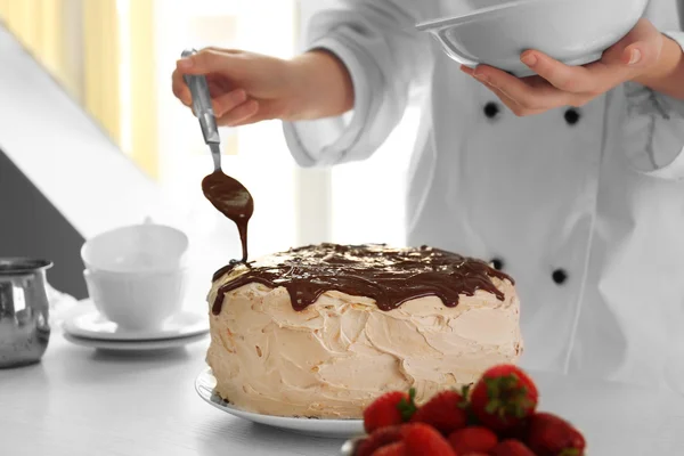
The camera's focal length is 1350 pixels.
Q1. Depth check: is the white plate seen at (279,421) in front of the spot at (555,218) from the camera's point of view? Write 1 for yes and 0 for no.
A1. 1

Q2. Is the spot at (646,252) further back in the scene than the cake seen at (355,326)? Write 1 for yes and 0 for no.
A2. 1

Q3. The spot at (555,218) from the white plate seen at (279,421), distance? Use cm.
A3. About 45.6cm

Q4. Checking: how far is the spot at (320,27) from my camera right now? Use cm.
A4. About 149.8cm

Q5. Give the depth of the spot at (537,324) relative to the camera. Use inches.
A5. About 53.6in

